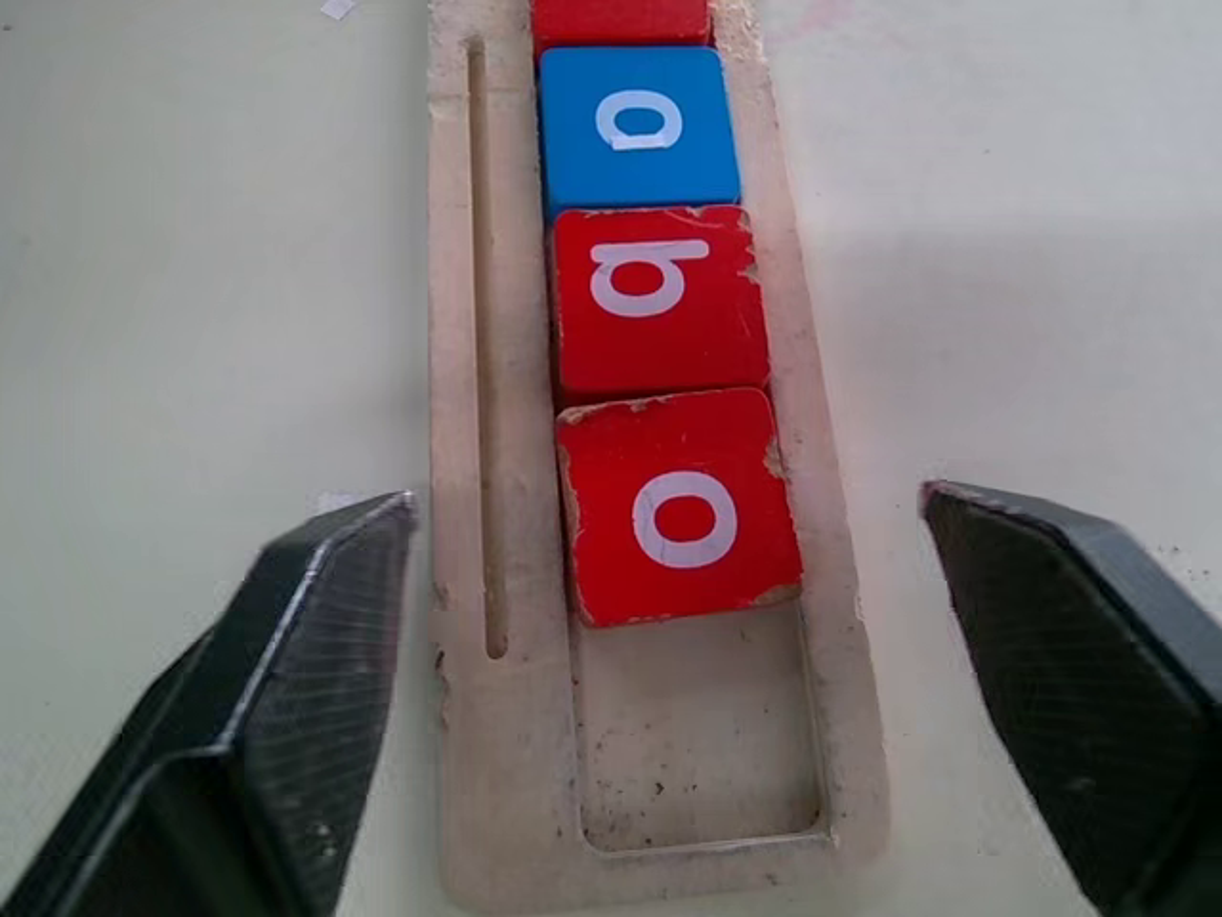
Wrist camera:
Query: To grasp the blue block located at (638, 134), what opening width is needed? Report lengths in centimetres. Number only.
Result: 3.2
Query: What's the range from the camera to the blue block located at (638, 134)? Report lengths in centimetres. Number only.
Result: 12.6
